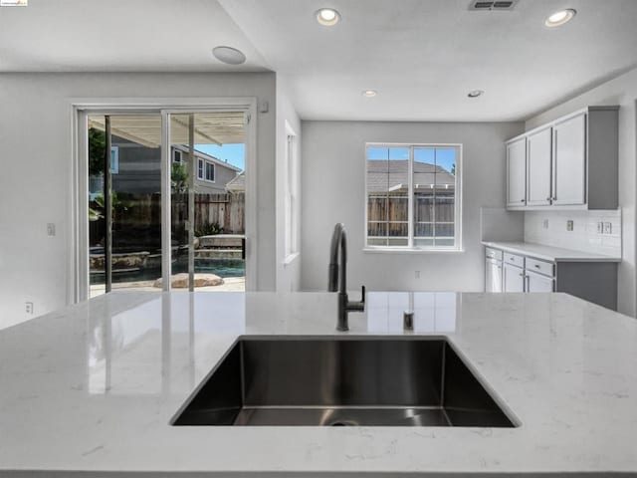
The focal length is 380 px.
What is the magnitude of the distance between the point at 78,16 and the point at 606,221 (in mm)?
4805

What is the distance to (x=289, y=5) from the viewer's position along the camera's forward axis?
2371mm

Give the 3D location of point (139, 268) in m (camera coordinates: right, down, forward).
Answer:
(-1.80, 0.30, 3.83)

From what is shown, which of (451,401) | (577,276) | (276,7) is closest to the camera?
(451,401)

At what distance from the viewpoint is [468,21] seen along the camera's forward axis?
253 centimetres

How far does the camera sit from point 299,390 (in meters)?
1.09

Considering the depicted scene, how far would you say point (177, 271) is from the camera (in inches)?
148

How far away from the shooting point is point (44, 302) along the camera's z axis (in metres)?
3.77

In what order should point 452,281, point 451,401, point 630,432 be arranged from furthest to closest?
point 452,281 → point 451,401 → point 630,432

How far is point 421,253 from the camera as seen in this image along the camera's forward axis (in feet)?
17.7

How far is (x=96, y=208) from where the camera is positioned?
3.83 metres

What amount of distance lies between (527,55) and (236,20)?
229 centimetres

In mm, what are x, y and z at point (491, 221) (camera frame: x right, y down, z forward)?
(2427, -245, 5352)

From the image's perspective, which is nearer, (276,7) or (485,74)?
(276,7)

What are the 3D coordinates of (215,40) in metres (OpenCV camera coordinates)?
(-0.80, -1.54, 2.95)

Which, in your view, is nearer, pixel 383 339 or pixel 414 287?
pixel 383 339

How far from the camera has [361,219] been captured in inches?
215

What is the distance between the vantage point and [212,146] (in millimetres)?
3678

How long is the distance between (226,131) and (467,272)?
148 inches

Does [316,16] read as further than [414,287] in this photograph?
No

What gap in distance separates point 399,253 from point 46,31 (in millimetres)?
4466

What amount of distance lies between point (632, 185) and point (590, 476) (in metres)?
3.89

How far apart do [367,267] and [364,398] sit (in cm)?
442
